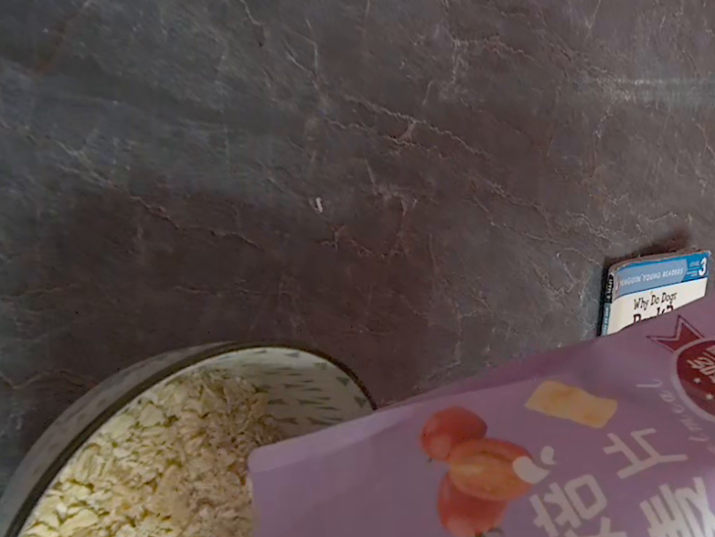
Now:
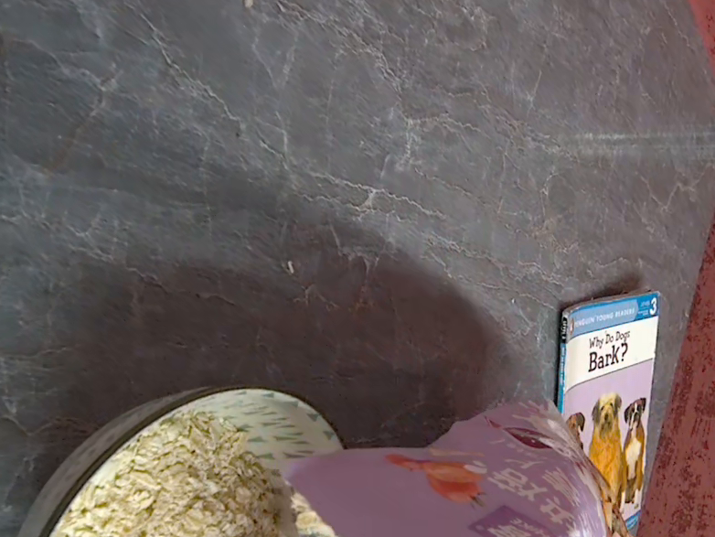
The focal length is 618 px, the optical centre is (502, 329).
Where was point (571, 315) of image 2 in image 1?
[618, 272]
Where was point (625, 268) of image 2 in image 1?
[675, 224]
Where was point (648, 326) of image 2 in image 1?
[696, 288]
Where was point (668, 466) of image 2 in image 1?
hidden
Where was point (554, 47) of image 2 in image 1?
out of view
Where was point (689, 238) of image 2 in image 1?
out of view
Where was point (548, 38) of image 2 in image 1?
out of view
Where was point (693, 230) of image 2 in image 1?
out of view
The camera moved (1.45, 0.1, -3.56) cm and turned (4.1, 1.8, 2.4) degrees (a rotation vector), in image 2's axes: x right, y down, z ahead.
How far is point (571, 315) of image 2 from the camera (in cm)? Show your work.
In image 1: (618, 272)
Lens distortion: small
With the camera's turn undone = (618, 272) rotated by (-4.1, -1.8, -2.4) degrees = (596, 312)
Shift in x = 596 − 571 = 25 px
Pixels from centre = 596 − 502 = 94 px
Depth = (focal length × move right − pixels from centre × move ahead) ÷ shift = (618 × 1.45 − 94 × (-3.56)) ÷ 25 = (896.1 − (-334.64)) ÷ 25 = 1230.74 ÷ 25 = 49.2 cm
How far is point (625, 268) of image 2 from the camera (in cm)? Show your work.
In image 1: (675, 224)
Lens distortion: small
With the camera's turn undone = (675, 224) rotated by (-4.1, -1.8, -2.4) degrees = (649, 263)
Shift in x = 649 − 625 = 24 px
Pixels from centre = 649 − 502 = 147 px
Depth = (focal length × move right − pixels from centre × move ahead) ÷ shift = (618 × 1.45 − 147 × (-3.56)) ÷ 24 = (896.1 − (-523.32)) ÷ 24 = 1419.42 ÷ 24 = 59.1 cm
